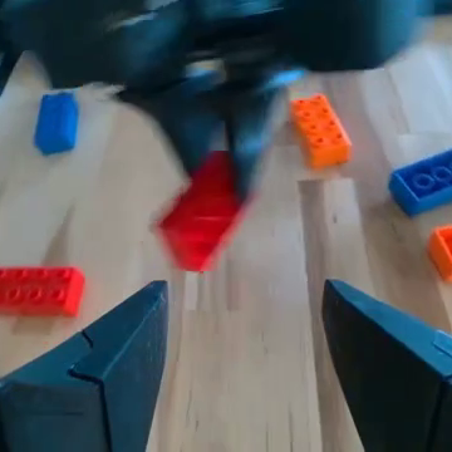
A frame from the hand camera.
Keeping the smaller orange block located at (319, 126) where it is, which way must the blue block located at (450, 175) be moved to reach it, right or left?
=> left
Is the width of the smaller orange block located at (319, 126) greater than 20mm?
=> Yes.
